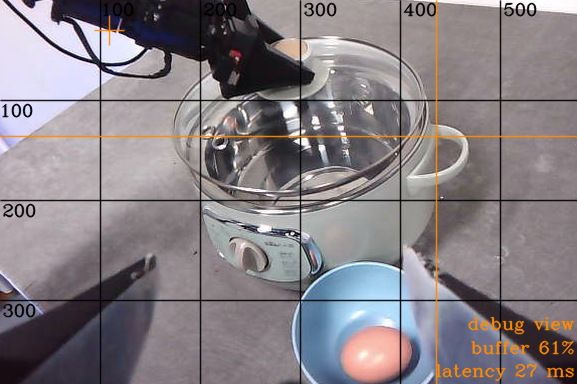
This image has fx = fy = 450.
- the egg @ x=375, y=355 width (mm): 56
